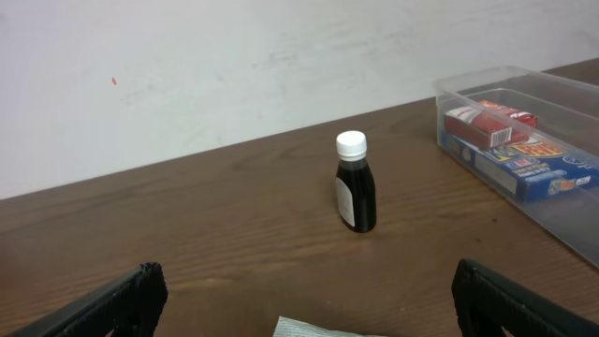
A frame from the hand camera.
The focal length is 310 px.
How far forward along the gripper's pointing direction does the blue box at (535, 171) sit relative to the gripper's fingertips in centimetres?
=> 20.5
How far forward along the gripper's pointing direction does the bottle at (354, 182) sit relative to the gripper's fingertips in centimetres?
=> 20.5
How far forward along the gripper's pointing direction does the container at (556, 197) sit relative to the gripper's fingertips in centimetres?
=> 17.2
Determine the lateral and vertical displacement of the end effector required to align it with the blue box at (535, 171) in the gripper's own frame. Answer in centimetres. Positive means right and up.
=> [+24.0, -6.6]
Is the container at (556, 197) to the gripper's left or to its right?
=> right
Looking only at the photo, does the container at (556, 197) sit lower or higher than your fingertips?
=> higher
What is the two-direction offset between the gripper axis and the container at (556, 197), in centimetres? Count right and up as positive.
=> [+24.0, -7.6]
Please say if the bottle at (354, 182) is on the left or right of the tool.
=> right
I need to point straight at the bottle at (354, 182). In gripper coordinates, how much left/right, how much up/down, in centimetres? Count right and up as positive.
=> [+5.4, -7.8]
